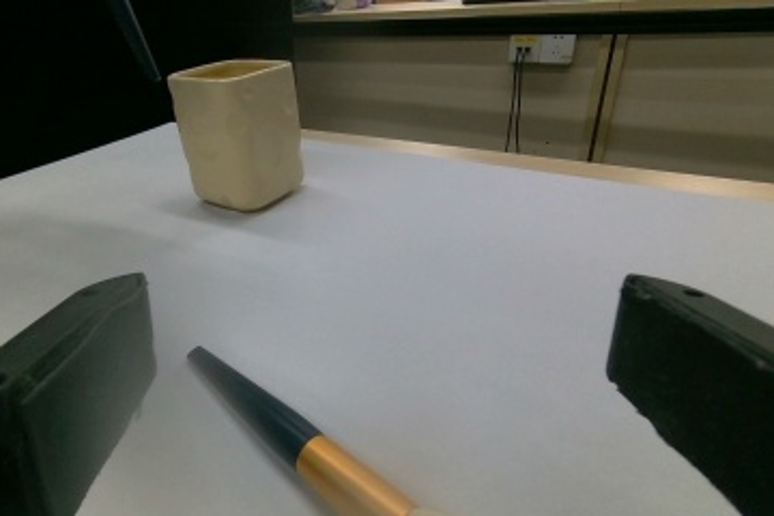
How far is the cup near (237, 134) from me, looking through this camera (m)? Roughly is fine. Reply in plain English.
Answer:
Relative to the camera, the cup near (237, 134) sits at a depth of 0.35 meters.
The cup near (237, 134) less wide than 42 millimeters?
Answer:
no
